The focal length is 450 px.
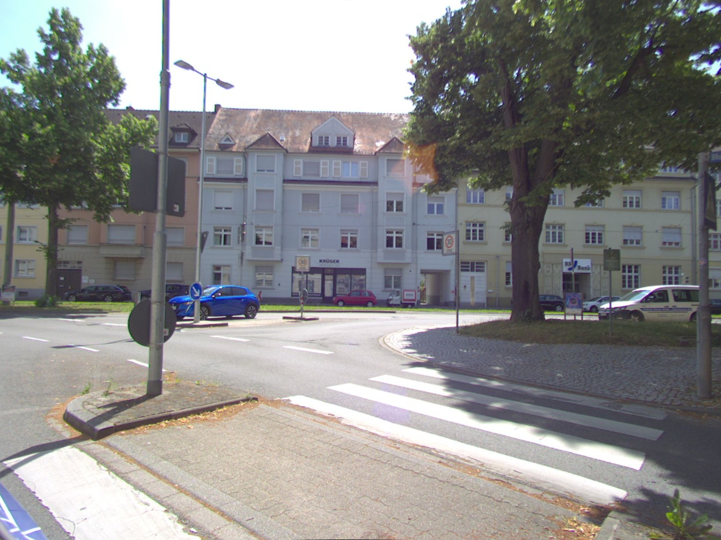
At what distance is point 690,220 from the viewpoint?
1663 inches

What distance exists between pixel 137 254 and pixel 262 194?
12.0 m

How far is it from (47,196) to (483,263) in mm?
33956

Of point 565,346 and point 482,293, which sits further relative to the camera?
point 482,293

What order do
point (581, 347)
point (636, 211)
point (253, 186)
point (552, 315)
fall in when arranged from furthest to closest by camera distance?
point (636, 211), point (253, 186), point (552, 315), point (581, 347)

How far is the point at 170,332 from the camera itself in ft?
42.5

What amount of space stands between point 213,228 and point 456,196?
22161mm

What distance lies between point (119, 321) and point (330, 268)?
2523cm

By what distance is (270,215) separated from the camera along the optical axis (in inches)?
1554

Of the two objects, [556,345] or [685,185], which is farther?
[685,185]

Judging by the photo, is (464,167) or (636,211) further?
(636,211)

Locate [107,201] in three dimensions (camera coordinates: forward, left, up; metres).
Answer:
(24.30, 13.85, 3.65)

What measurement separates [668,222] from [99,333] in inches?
1843

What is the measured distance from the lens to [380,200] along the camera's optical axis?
1575 inches

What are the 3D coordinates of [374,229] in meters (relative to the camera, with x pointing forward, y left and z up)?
(40.73, -1.26, 3.57)

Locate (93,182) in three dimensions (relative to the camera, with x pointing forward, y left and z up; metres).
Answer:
(22.84, 13.78, 4.42)

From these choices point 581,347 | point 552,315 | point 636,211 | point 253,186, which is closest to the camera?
point 581,347

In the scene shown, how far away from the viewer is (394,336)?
13.3 metres

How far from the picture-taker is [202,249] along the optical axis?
39.9 meters

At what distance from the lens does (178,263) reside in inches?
1570

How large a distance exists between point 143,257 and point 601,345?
38507 mm

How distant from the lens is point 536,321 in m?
13.0

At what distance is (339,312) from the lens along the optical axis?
24.7 meters
